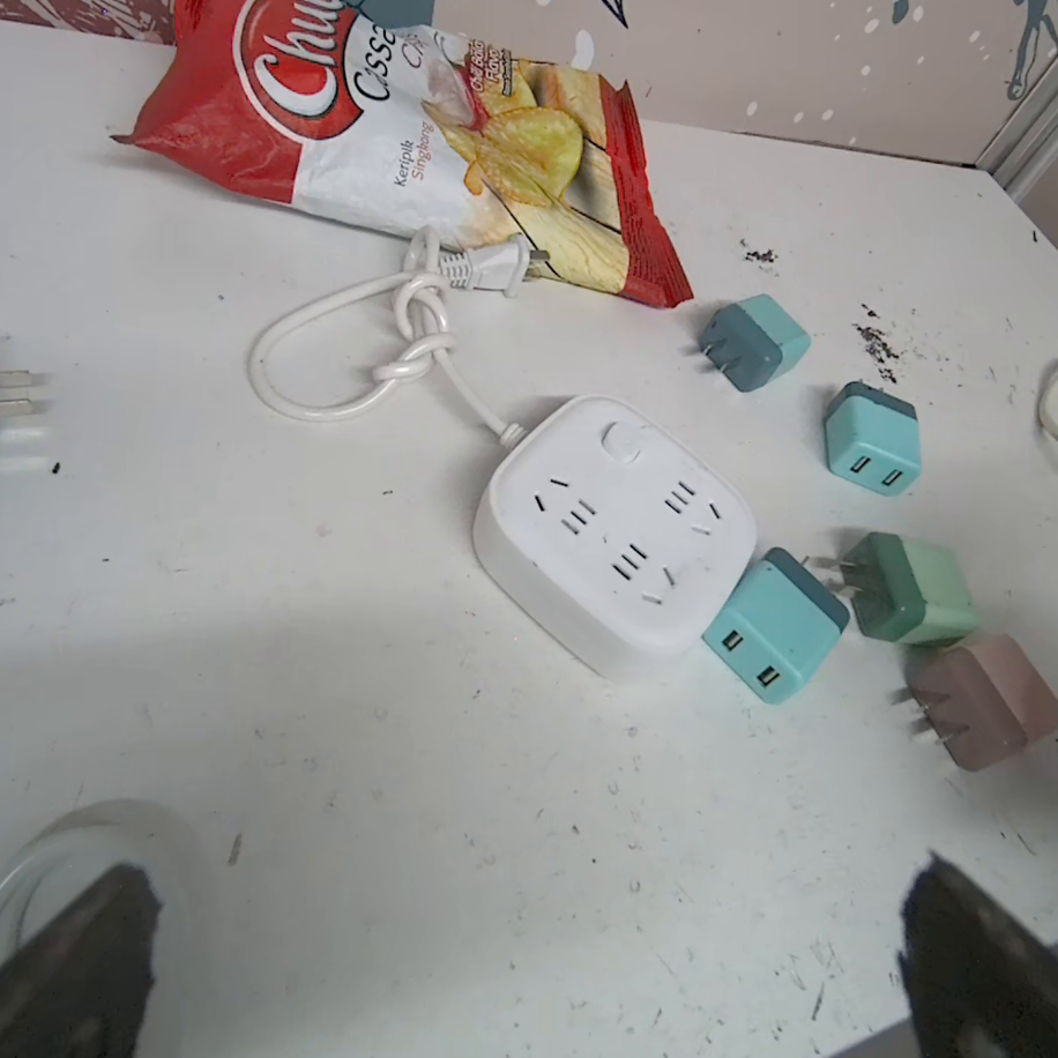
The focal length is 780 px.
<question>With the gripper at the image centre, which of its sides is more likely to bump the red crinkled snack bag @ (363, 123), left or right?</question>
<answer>left</answer>
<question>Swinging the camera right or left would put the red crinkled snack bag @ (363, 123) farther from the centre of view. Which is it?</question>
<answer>right</answer>
